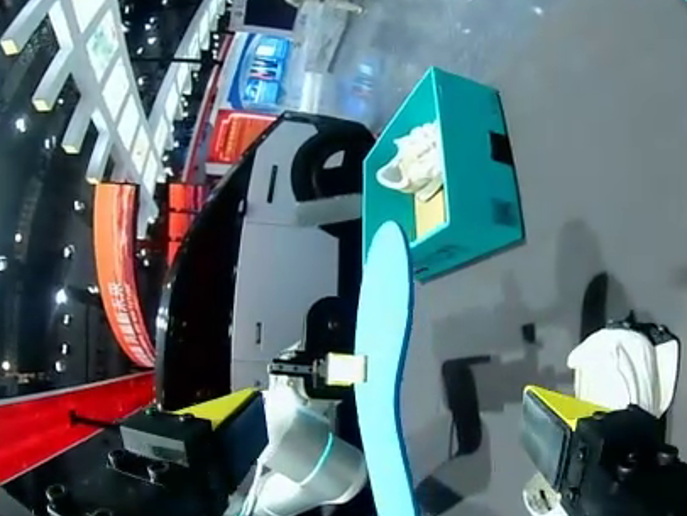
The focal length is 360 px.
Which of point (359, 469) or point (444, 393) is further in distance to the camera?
point (444, 393)

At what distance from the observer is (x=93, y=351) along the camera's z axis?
582.0cm

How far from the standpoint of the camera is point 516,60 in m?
0.518

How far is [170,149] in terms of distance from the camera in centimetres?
715.2

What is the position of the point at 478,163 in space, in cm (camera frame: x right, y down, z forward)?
(20.1, -14.6, 50.4)

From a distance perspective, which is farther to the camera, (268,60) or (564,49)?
(268,60)

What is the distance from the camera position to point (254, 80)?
7388 millimetres

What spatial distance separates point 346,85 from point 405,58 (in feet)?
6.461

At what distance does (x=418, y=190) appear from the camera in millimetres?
770

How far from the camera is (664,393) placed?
22.8 cm

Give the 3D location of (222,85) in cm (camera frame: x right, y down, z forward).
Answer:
(-288.0, -392.9, 726.5)

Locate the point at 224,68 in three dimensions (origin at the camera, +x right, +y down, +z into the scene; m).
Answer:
(-2.937, -4.432, 7.322)

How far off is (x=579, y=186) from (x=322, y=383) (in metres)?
0.401

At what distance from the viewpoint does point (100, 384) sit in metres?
5.763

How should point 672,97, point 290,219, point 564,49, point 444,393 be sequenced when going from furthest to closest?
point 290,219 > point 444,393 > point 564,49 > point 672,97

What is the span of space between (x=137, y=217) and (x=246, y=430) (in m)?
7.488

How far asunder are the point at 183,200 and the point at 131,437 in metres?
7.561

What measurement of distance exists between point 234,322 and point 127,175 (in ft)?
20.188

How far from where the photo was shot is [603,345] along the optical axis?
0.249 meters

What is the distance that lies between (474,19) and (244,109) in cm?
630.8

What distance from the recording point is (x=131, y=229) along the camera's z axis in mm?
6215

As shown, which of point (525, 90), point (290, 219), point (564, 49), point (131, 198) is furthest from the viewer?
point (131, 198)

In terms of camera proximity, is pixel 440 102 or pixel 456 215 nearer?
pixel 456 215
